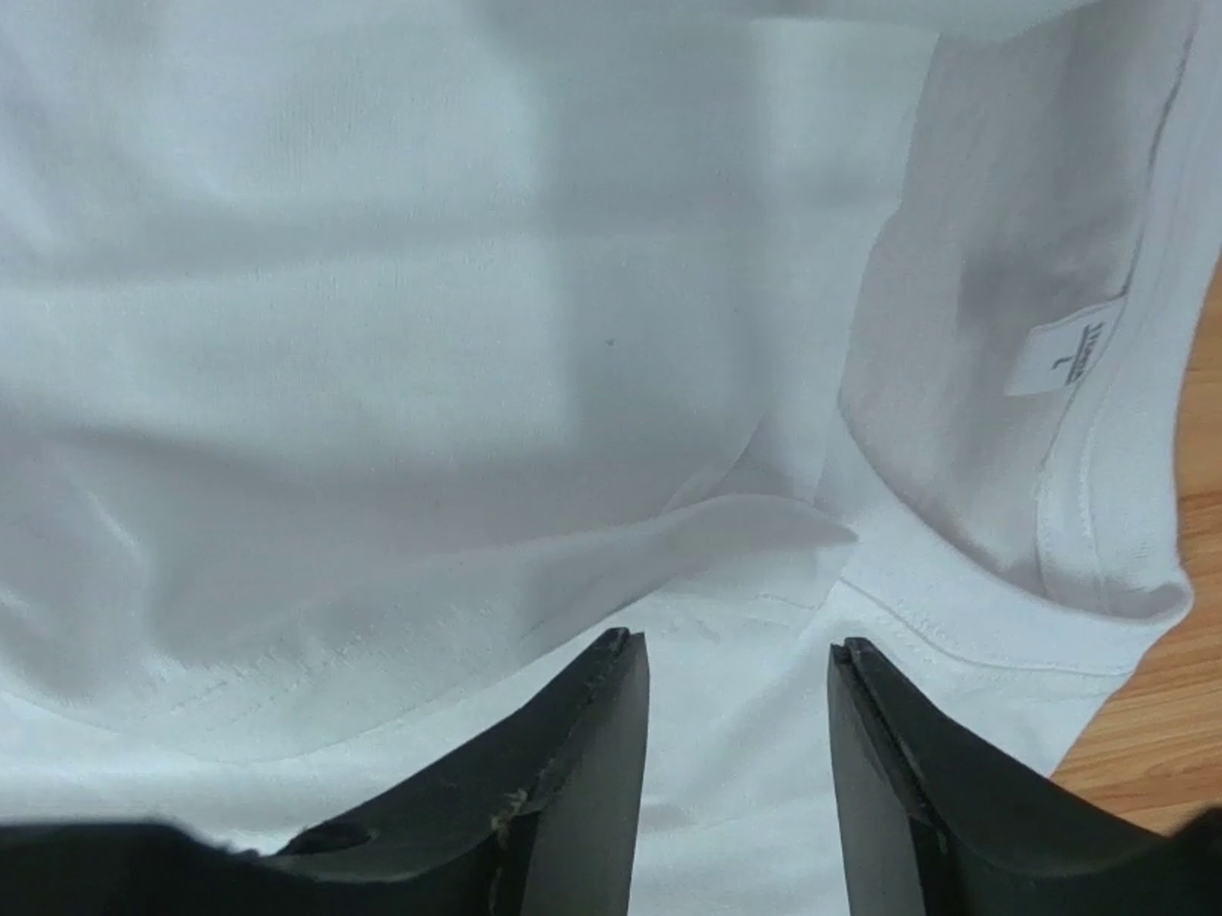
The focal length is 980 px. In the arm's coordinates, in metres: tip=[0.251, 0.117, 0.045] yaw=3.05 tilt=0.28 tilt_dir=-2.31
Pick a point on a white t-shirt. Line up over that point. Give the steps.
White t-shirt: pixel (391, 341)
Where the gripper would land: (707, 544)
Error right in the picture ≈ -0.045 m
Error up in the picture ≈ 0.042 m
Picture right, in the arm's axes = (cos(yaw), sin(yaw)) = (cos(3.05), sin(3.05)) = (-0.996, 0.091)
Picture up, in the arm's axes = (-sin(yaw), cos(yaw)) = (-0.091, -0.996)
Move = error right × picture right + error up × picture up = -0.045 × (-0.996, 0.091) + 0.042 × (-0.091, -0.996) = (0.041, -0.046) m
Goal = tip + move = (0.251, 0.117) + (0.041, -0.046) = (0.292, 0.071) m
Length of the move = √(0.041² + (-0.046)²) = 0.062 m
Already lined up (within 0.02 m)? 0.062 ≥ 0.02, so no
